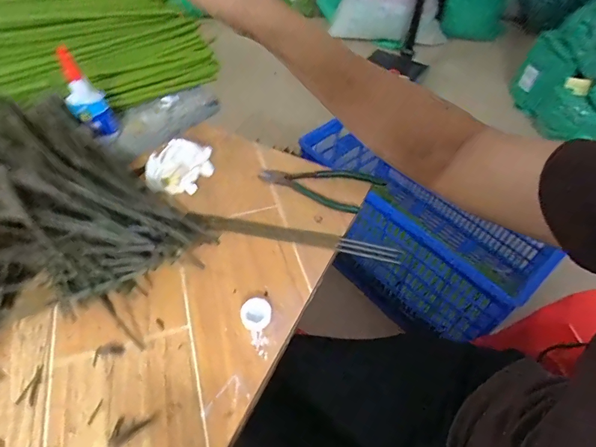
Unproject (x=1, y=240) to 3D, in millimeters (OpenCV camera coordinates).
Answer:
(-319, 18, 415)

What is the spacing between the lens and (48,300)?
1.436 ft

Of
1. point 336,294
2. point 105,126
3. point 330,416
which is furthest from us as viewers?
point 336,294

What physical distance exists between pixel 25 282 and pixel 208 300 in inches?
8.36

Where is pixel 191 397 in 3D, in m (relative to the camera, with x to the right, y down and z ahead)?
(-0.105, 0.172, 0.381)

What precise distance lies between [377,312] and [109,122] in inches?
35.31

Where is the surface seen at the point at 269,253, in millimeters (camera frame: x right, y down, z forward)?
(-37, 38, 495)

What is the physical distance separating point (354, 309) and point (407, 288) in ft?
0.777

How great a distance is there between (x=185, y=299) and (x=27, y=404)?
0.572 ft

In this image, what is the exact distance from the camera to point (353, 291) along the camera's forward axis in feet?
3.866

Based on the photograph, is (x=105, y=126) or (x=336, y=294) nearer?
(x=105, y=126)

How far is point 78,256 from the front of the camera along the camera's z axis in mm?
424

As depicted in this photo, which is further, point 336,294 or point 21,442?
point 336,294

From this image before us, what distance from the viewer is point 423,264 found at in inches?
35.87

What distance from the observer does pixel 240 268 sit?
478 millimetres

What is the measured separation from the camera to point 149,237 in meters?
0.464

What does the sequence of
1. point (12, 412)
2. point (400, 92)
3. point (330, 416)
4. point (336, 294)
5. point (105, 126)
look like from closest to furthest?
1. point (400, 92)
2. point (12, 412)
3. point (330, 416)
4. point (105, 126)
5. point (336, 294)

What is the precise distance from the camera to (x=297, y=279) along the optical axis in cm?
46.9

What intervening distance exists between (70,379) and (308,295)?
261 mm

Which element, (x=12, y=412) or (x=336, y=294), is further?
(x=336, y=294)

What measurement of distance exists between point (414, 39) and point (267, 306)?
2123mm

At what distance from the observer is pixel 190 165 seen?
0.564 m

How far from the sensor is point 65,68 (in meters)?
0.493
